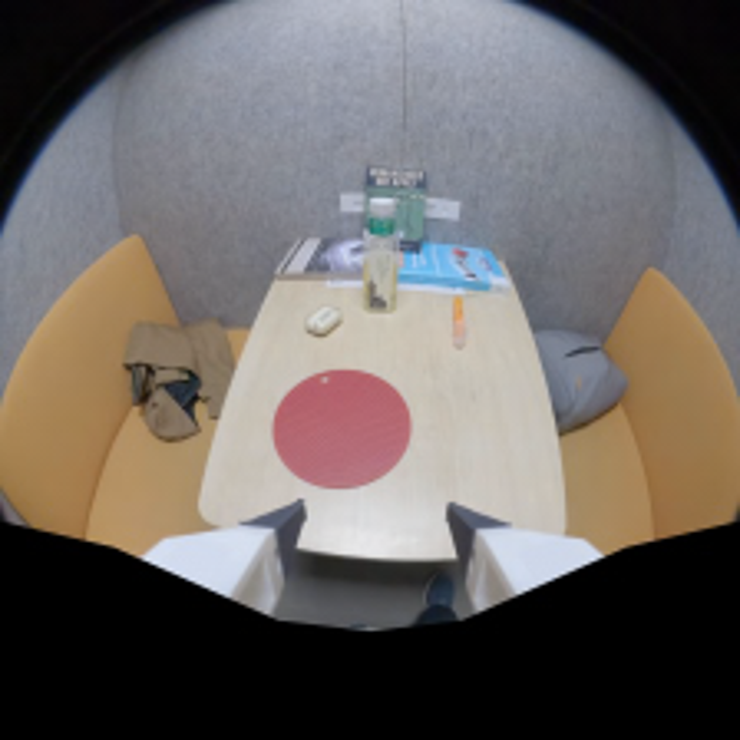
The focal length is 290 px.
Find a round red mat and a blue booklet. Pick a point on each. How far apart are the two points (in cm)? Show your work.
Round red mat: at (341, 427), depth ≈ 35.3 cm
Blue booklet: at (454, 265), depth ≈ 60.2 cm
Offset across the image ≈ 38.2 cm
Depth offset = 60.2 − 35.3 = 24.9 cm
Distance = √(offset across the image² + depth offset²) = √(38.2² + 24.9²) = 45.6 cm
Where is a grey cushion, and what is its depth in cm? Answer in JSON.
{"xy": [579, 374], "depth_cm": 58.2}
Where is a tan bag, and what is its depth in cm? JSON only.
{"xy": [166, 384], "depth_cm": 66.1}
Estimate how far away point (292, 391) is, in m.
0.390
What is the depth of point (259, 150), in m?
0.510
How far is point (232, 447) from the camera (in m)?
0.331
